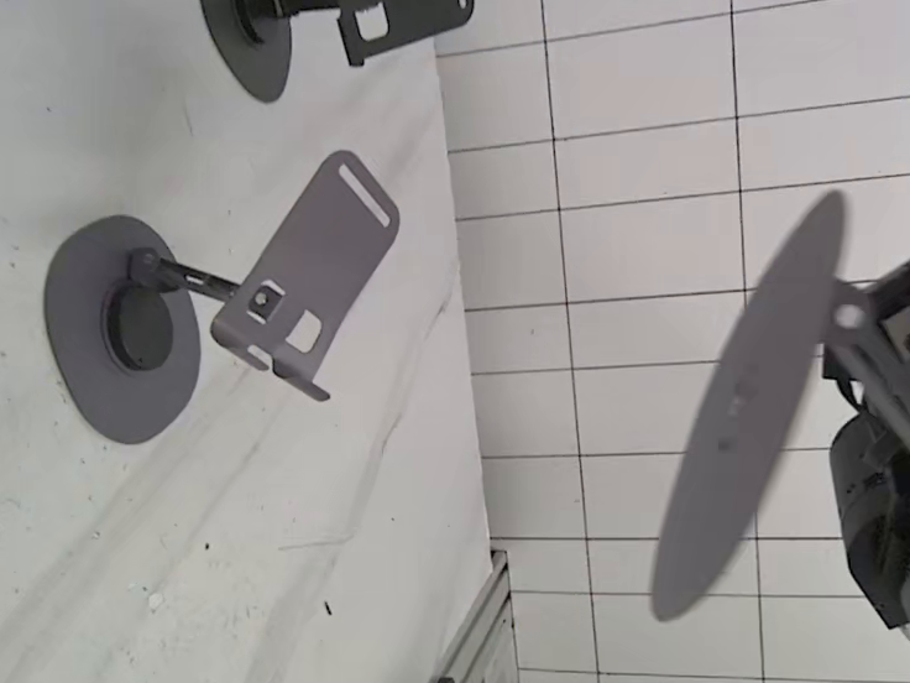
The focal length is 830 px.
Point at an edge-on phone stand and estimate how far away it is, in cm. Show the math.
Location: (125, 344)
Endpoints: (54, 355), (380, 261)
Span in pixels = √((380 - 54)² + (355 - 261)²) = 339 px
True span ≈ 12.6 cm
Depth = focal length × true span / span in pixels = 830 × 12.6 / 339 = 30.8 cm
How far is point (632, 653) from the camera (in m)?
0.840
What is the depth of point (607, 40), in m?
0.739
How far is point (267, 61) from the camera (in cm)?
45.6
